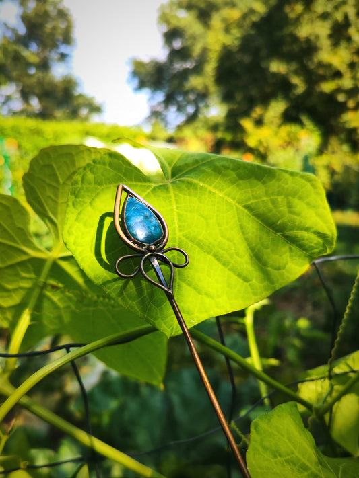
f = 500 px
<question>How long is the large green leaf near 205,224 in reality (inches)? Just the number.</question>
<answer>4.5</answer>
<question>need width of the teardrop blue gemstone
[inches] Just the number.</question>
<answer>0.5</answer>
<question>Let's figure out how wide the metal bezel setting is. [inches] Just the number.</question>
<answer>0.7</answer>
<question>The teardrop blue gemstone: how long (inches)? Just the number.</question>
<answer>0.8</answer>
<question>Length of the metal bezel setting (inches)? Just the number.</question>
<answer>1.1</answer>
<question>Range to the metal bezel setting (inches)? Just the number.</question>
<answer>7.7</answer>
